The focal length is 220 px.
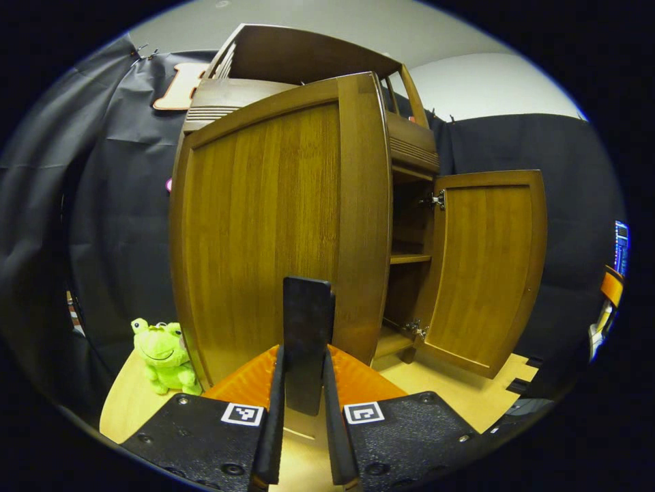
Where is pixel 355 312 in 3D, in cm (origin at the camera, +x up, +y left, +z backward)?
(-4.7, -1.8, -13.0)

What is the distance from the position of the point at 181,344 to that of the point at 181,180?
36.8 cm

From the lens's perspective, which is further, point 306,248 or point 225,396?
point 306,248

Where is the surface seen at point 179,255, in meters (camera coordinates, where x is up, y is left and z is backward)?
(-0.014, 0.186, -0.231)

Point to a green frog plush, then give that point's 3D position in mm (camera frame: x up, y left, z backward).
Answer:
[162, 355], at (-252, 321, -289)

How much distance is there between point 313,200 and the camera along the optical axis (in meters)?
0.146

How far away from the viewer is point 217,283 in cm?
19.9

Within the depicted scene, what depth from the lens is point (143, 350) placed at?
0.886 ft

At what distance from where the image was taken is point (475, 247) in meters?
0.366

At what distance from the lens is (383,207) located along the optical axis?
0.120m

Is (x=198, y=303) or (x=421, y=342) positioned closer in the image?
(x=198, y=303)

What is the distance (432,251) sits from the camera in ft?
1.514

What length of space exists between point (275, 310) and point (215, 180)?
0.509 ft

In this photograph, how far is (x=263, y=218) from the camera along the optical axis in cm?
16.5

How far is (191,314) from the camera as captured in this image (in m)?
0.239

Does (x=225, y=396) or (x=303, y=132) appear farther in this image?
(x=303, y=132)

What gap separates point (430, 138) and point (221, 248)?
513 millimetres

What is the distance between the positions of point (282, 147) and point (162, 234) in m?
0.624
